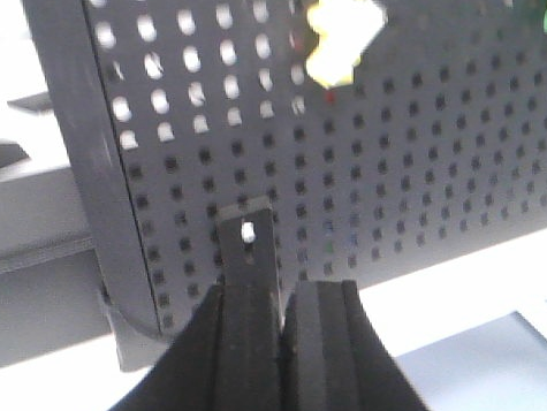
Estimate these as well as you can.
Q: Which has the lower depth value, pixel column 1, row 191 or pixel column 248, row 358?
A: pixel column 248, row 358
Q: Nearer to camera: pixel column 481, row 389, or pixel column 172, row 109?
A: pixel column 172, row 109
Q: For this photo, is pixel column 136, row 1 or pixel column 426, row 282 closer to the camera?
A: pixel column 136, row 1
